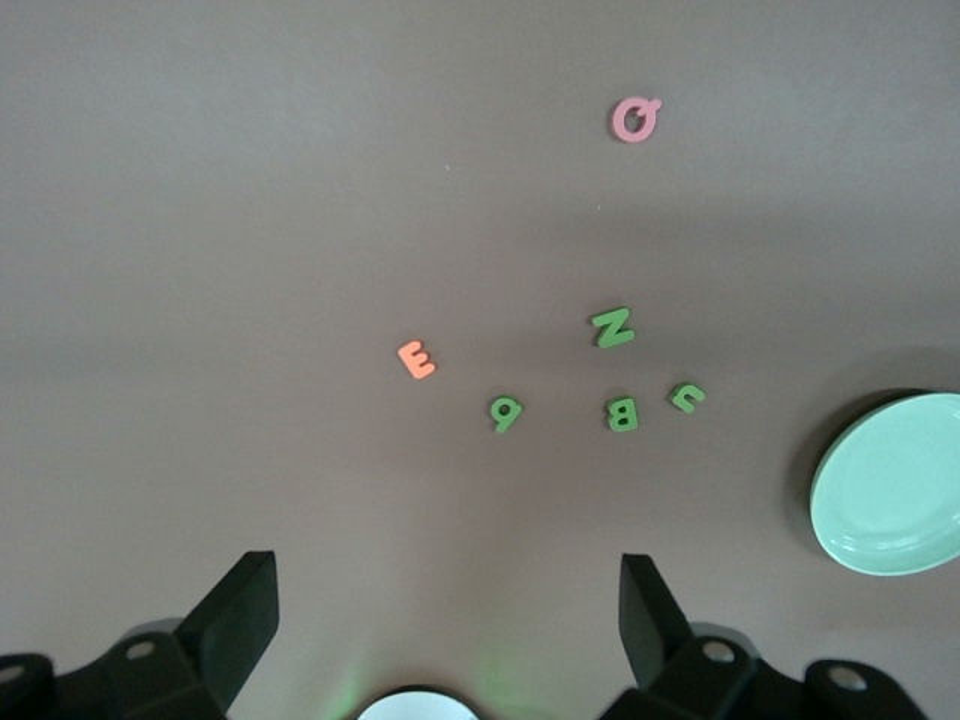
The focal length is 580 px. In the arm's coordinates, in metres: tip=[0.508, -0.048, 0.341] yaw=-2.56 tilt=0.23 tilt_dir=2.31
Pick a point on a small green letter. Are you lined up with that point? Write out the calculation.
Small green letter: pixel (621, 411)
Where the gripper would land: (456, 313)
Offset right in the image ≈ 0.148 m
Offset up in the image ≈ -0.095 m
Image right, in the arm's axes = (cos(yaw), sin(yaw)) = (cos(-2.56), sin(-2.56)) = (-0.836, -0.549)
Image up, in the arm's axes = (-sin(yaw), cos(yaw)) = (0.549, -0.836)
Move = offset right * image right + offset up * image up = 0.148 * (-0.836, -0.549) + (-0.095) * (0.549, -0.836) = (-0.176, -0.002) m
Goal = tip + move = (0.508, -0.048) + (-0.176, -0.002) = (0.332, -0.050) m
Length of the move = sqrt((-0.176)^2 + (-0.002)^2) = 0.176 m
Lined up (within 0.02 m)? 0.176 >= 0.02, so no
